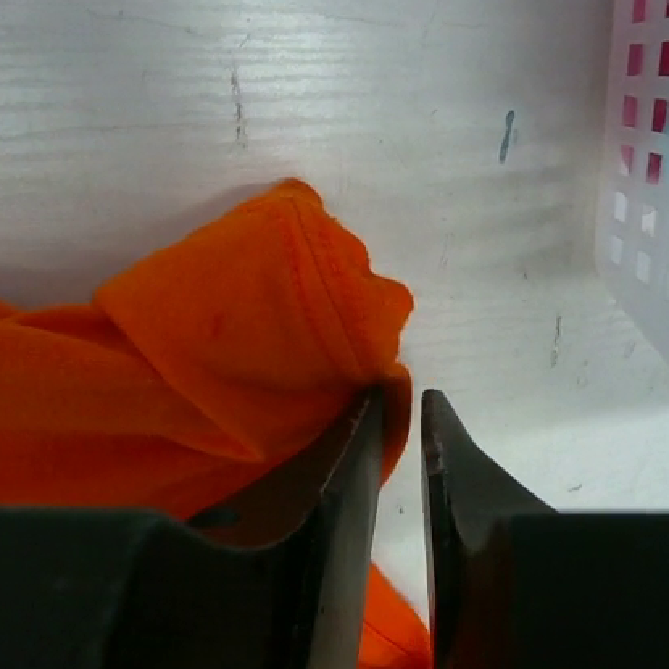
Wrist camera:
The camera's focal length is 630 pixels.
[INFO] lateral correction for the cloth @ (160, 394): Left: 2.0 in.
